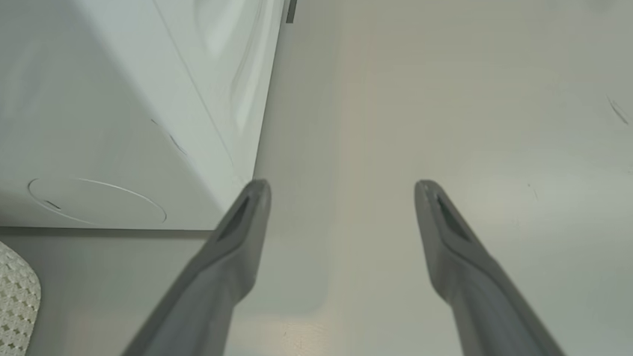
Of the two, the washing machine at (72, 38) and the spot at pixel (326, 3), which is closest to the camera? the washing machine at (72, 38)
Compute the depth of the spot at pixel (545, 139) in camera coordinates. 42.7 centimeters
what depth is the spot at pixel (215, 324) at 7.1 centimeters
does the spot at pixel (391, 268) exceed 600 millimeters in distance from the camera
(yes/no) no
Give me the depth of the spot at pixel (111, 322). 34.6 centimeters
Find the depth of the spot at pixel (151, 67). 20.9 centimeters
